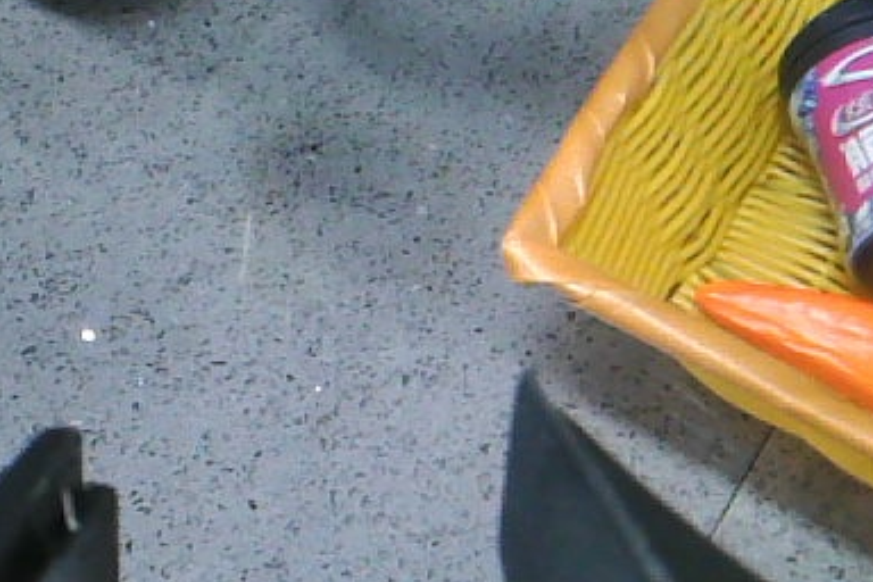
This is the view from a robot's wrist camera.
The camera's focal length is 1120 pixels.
how far is the hand from the yellow basket at (678,185) at the finger tips
~23.5 cm

